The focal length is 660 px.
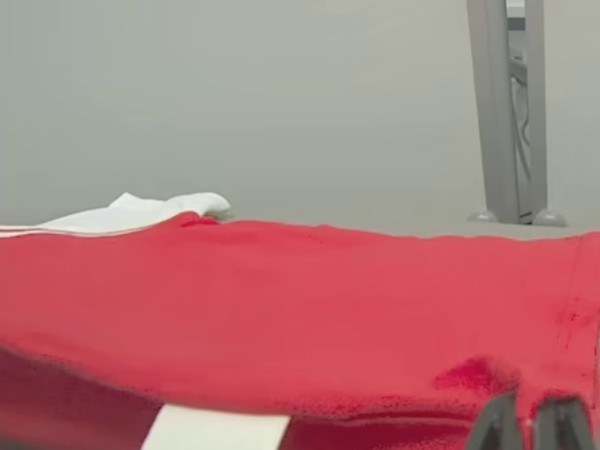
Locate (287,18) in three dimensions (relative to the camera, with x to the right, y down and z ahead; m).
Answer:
(-0.009, -0.208, 0.730)

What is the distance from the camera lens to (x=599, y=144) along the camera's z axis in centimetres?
64.2

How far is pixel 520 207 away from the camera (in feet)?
2.354

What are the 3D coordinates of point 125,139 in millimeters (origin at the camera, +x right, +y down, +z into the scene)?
(-197, -98, 898)

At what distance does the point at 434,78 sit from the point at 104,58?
37.9 centimetres

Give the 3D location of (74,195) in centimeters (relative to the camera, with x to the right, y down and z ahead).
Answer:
(-27.5, -3.3, 97.8)

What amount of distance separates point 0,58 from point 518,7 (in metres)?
0.608

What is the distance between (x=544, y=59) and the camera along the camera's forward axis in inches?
25.00

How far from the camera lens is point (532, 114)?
66.5 cm

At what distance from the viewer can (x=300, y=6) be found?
28.25 inches

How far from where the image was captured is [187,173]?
0.882m

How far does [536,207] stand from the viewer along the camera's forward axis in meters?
0.708

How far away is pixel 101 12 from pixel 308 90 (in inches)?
9.33

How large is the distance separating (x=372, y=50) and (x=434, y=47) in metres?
0.065

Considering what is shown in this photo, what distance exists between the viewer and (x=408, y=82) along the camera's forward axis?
0.701m

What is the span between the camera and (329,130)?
76.8cm
